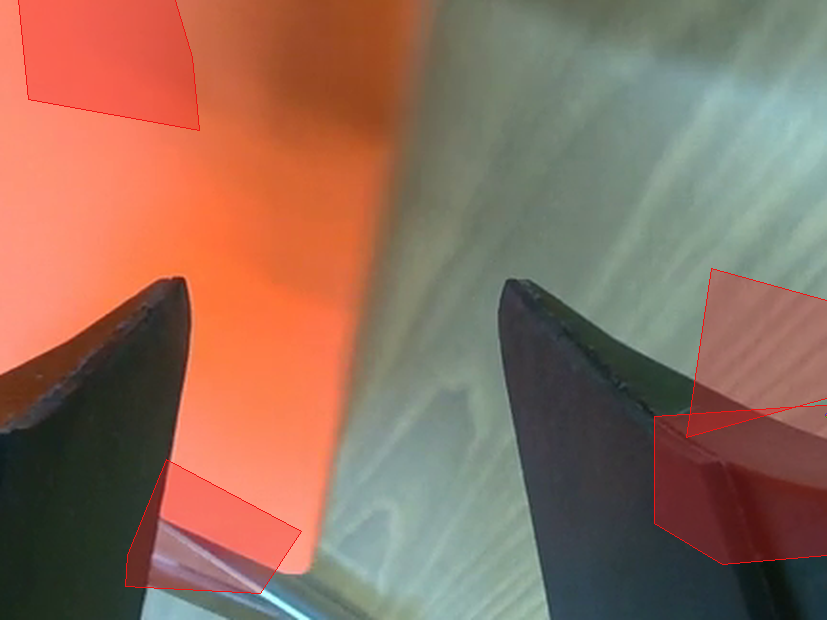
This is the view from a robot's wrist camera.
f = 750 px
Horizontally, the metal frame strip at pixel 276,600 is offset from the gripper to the left.
